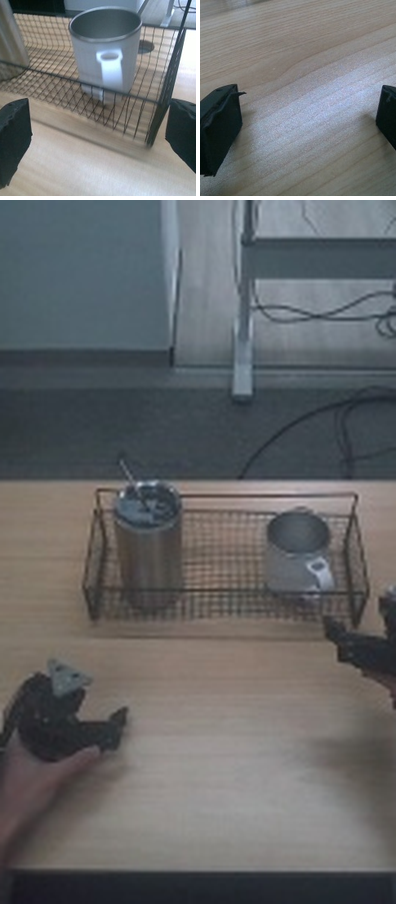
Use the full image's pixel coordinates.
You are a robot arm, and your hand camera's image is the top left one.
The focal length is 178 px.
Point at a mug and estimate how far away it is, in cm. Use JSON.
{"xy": [106, 45], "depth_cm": 19.0}
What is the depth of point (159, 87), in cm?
26.8
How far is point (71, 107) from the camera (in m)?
0.262
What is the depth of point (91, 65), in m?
0.213
